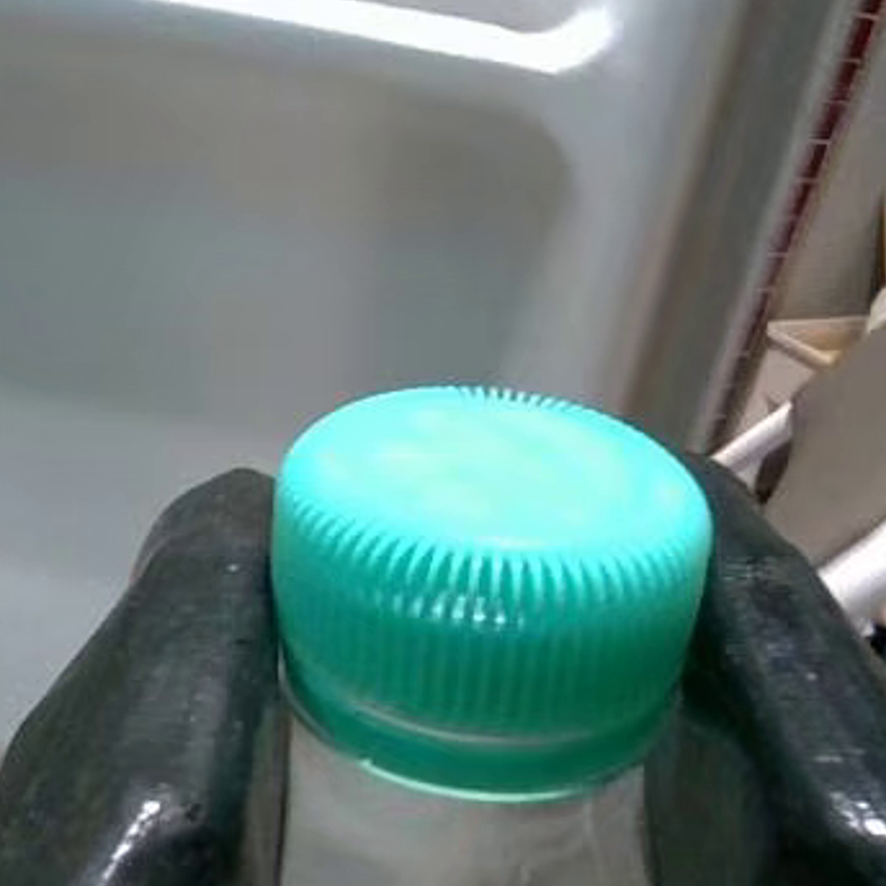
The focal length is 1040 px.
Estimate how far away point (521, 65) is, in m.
0.218
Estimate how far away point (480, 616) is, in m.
0.064
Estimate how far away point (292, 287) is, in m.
0.293
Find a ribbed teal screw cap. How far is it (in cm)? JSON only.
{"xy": [493, 549], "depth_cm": 6.5}
